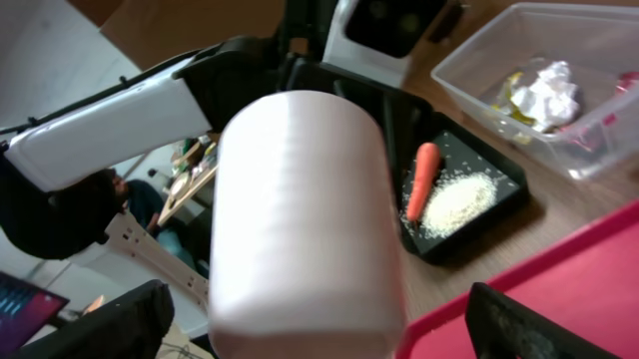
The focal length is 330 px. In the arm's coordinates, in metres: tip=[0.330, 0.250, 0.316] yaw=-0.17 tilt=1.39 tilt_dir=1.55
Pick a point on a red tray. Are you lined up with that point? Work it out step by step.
Red tray: pixel (575, 283)
Going straight down, the gripper lands at: (315, 297)
Error right in the image ≈ 0.082 m
Error up in the image ≈ 0.142 m
Image right, in the arm's axes = (cos(yaw), sin(yaw)) = (cos(-0.17), sin(-0.17)) = (0.986, -0.169)
Image up, in the arm's axes = (-sin(yaw), cos(yaw)) = (0.169, 0.986)
Move = error right · image right + error up · image up = 0.082 · (0.986, -0.169) + 0.142 · (0.169, 0.986) = (0.105, 0.126) m
Goal = tip + move = (0.330, 0.250) + (0.105, 0.126) = (0.435, 0.376) m
Length of the move = √(0.105² + 0.126²) = 0.164 m
Lined up (within 0.02 m)? 0.164 ≥ 0.02, so no
